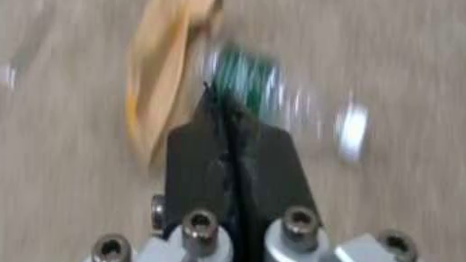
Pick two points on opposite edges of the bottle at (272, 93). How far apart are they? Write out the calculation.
True size ≈ 17.8 cm
Endpoints: (194, 55), (366, 138)
Size in pixels = √((366 - 194)² + (138 - 55)²) = 191 px
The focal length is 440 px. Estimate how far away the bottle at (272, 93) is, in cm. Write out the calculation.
Distance = focal length · true size / size in pixels = 440 · 17.8 / 191 = 41.0 cm
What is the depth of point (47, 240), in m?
0.455
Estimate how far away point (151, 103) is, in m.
0.463
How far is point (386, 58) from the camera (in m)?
0.472
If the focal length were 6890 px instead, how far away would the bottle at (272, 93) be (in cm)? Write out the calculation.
Distance = focal length · true size / size in pixels = 6890 · 17.8 / 191 = 642.1 cm
